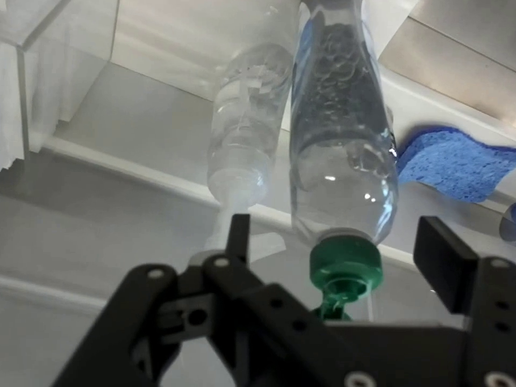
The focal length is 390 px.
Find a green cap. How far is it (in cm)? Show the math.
Location: (345, 261)
Endpoints: (312, 283), (382, 262)
Size in pixels = √((382 − 312)² + (283 − 262)²) = 73 px
Real size ≈ 3.0 cm
Distance = focal length × real size ÷ size in pixels = 390 × 3.0 ÷ 73 = 16.0 cm
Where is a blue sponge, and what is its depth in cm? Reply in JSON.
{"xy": [459, 163], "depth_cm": 38.4}
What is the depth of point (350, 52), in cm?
21.8
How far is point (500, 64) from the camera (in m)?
0.511
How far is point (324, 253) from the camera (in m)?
0.166
